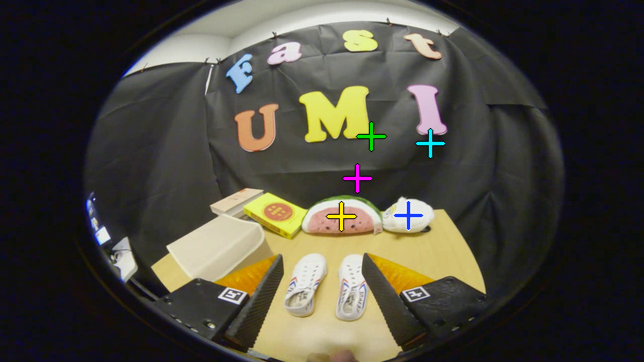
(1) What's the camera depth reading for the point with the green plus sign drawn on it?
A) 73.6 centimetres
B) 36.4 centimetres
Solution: A)
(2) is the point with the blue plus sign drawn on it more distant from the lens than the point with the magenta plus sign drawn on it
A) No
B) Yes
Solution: A)
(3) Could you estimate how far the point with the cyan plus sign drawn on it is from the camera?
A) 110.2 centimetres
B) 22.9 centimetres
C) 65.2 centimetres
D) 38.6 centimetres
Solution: C)
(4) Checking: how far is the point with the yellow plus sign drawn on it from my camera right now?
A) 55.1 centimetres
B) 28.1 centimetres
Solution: A)
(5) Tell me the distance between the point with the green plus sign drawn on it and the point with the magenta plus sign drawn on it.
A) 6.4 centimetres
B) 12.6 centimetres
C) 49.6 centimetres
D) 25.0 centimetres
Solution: D)
